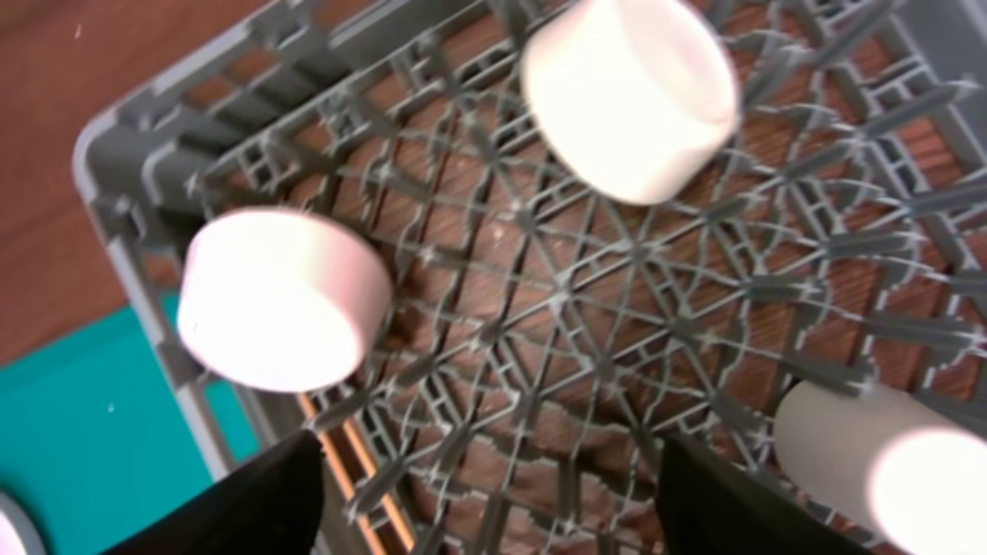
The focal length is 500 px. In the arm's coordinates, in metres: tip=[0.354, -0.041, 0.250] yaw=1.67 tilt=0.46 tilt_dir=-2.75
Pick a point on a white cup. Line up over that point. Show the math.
White cup: pixel (628, 79)
Going straight down, the gripper lands at: (540, 330)
Error right in the picture ~ 0.042 m
Error up in the picture ~ 0.123 m
Picture right, in the arm's axes = (cos(yaw), sin(yaw)) = (cos(1.67), sin(1.67)) = (-0.099, 0.995)
Picture up, in the arm's axes = (-sin(yaw), cos(yaw)) = (-0.995, -0.099)
Move = error right * picture right + error up * picture up = 0.042 * (-0.099, 0.995) + 0.123 * (-0.995, -0.099) = (-0.127, 0.030) m
Target = tip + move = (0.354, -0.041) + (-0.127, 0.030) = (0.227, -0.011) m
Distance to move = sqrt((-0.127)**2 + 0.030**2) = 0.130 m
Lined up already (within 0.02 m)? 0.130 >= 0.02, so no
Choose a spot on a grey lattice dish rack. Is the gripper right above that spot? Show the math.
Grey lattice dish rack: pixel (583, 338)
Going straight down, the gripper lands at: (540, 330)
Error right in the picture ~ 0.029 m
Error up in the picture ~ -0.005 m
Picture right, in the arm's axes = (cos(yaw), sin(yaw)) = (cos(1.67), sin(1.67)) = (-0.099, 0.995)
Picture up, in the arm's axes = (-sin(yaw), cos(yaw)) = (-0.995, -0.099)
Move = error right * picture right + error up * picture up = 0.029 * (-0.099, 0.995) + (-0.005) * (-0.995, -0.099) = (0.002, 0.029) m
Target = tip + move = (0.354, -0.041) + (0.002, 0.029) = (0.356, -0.012) m
Distance to move = sqrt(0.002**2 + 0.029**2) = 0.029 m
Lined up (within 0.02 m)? 0.029 >= 0.02, so no
